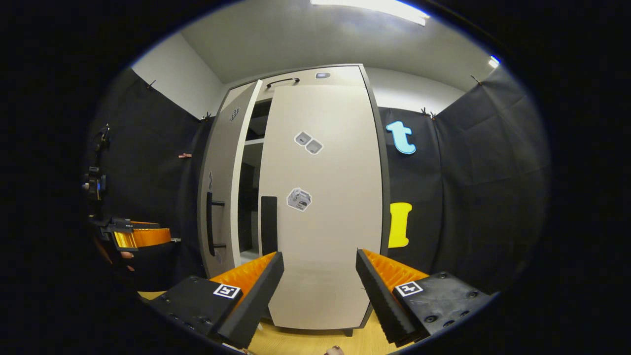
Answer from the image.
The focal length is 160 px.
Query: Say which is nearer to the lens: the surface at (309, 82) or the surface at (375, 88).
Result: The surface at (309, 82) is nearer.
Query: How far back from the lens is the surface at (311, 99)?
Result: 37.0 cm, roughly.
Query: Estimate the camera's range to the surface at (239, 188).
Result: 58.2 cm, roughly.
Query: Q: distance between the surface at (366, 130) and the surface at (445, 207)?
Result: 86.7 cm
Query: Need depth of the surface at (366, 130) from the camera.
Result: Looks like 33.3 cm.
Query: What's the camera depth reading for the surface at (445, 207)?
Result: Depth: 73.5 cm.
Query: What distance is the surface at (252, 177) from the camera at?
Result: It's about 67.0 cm away.
